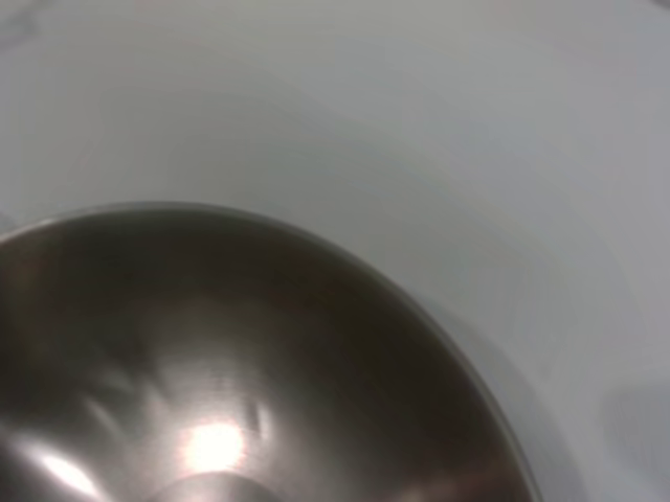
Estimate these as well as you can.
**Question:** Find the depth of pixel 530,199. (in cm) Tell me briefly.
**Answer:** In camera coordinates, pixel 530,199 has a depth of 29.2 cm.

**Question:** what depth is pixel 177,190 at
(in cm) Tell me briefly.
**Answer:** From the lens, pixel 177,190 is about 30.3 cm away.

**Question:** What distance separates pixel 270,97 from the camera (cm)? Tell me briefly.
**Answer:** Pixel 270,97 is at a depth of 32.4 cm.

**Question:** How far is pixel 140,66 from me, looking through this camera (cm)? Tell me briefly.
**Answer:** The distance between the lens and pixel 140,66 is 33.7 cm.

**Question:** Checking: how far is pixel 391,96 from my camera right now (cm)? Tell me briefly.
**Answer:** From where the picture was taken, pixel 391,96 is about 32.0 cm away.

**Question:** Pixel 193,76 is less than 10 cm from camera, true?
**Answer:** No.

**Question:** Does pixel 57,208 sit beyond the 70 cm mark from the camera?
**Answer:** No.

**Question:** Find the real distance, not the image one, between pixel 57,208 and pixel 193,76. (in cm) Tell me briefly.
**Answer:** From pixel 57,208 to pixel 193,76 it is 9.6 cm.

